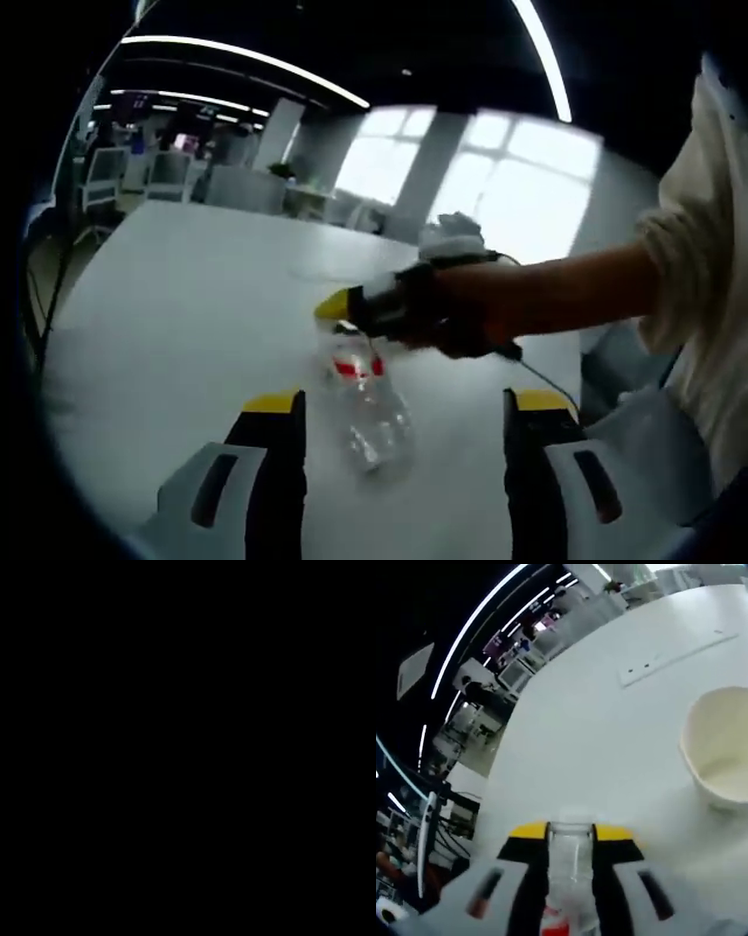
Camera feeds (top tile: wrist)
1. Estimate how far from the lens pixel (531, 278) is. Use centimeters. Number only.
17.5
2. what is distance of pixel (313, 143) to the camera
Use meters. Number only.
5.010
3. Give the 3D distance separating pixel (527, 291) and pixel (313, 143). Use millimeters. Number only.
6343
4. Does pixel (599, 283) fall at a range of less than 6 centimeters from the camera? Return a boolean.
False
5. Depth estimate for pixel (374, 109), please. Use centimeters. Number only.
378.5
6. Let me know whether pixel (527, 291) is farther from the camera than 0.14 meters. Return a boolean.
True
